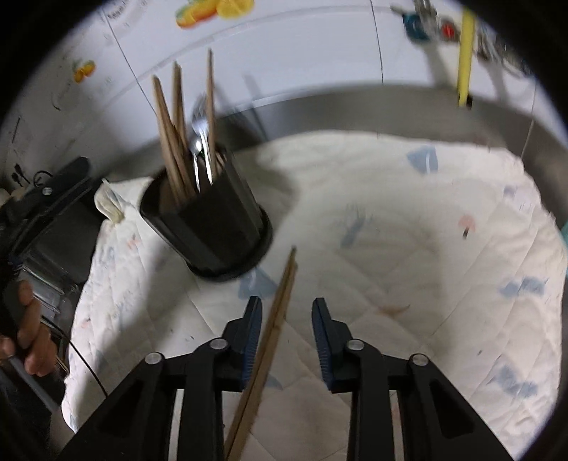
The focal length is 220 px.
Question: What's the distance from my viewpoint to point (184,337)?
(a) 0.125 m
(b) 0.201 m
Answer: (b) 0.201 m

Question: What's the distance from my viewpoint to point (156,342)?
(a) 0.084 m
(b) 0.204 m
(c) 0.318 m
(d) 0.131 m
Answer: (b) 0.204 m

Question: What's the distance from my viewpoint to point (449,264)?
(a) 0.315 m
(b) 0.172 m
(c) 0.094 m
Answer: (b) 0.172 m

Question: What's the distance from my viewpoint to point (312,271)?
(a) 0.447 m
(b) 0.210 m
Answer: (b) 0.210 m

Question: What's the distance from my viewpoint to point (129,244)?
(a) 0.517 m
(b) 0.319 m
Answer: (b) 0.319 m

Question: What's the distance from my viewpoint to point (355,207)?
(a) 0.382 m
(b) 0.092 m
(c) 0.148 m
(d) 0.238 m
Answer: (d) 0.238 m

